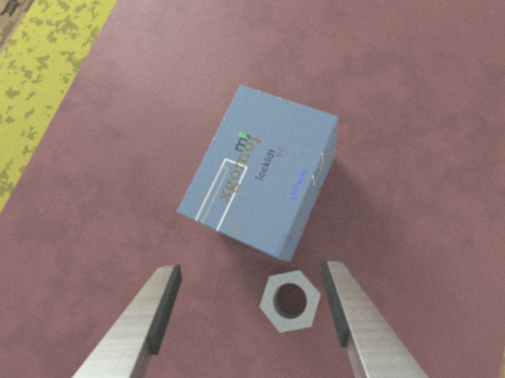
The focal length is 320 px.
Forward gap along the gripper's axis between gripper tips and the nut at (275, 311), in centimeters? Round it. 9 cm
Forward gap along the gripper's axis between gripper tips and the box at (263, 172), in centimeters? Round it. 10 cm
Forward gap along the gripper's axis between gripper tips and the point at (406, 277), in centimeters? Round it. 10 cm
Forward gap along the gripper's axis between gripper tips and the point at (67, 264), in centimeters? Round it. 16 cm
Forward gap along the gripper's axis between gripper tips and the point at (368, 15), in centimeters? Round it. 25 cm
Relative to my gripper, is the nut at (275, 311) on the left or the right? right
